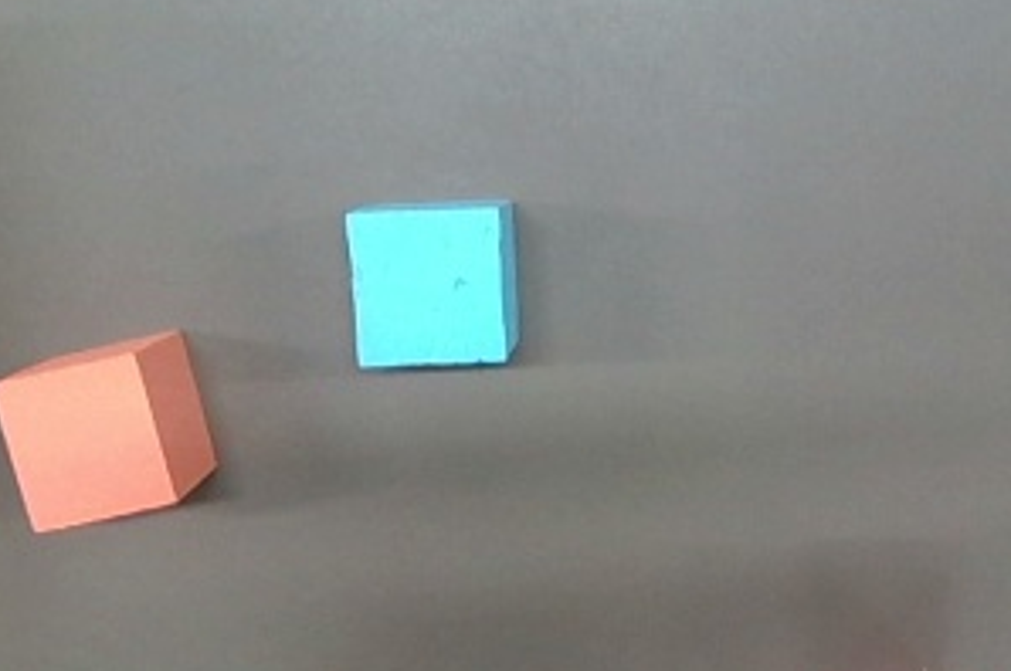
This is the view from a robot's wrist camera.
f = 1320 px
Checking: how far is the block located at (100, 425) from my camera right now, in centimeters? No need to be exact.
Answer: Approx. 51 cm.
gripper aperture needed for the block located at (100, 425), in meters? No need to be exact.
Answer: Approx. 0.08 m.
